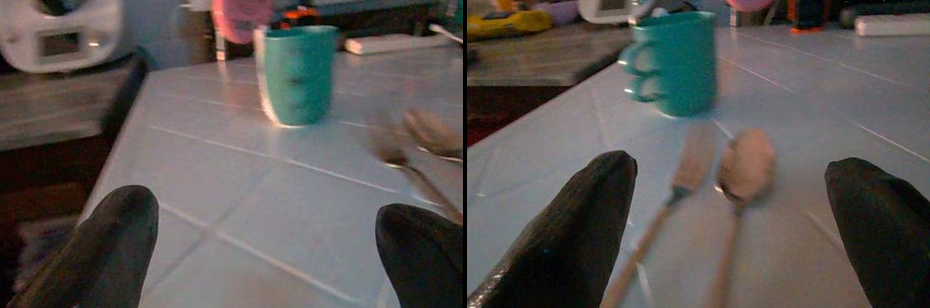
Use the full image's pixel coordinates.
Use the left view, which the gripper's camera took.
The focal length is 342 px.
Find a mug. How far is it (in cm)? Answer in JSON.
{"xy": [296, 71], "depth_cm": 32.4}
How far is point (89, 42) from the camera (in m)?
0.74
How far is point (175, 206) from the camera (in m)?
0.26
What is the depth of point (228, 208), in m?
0.25
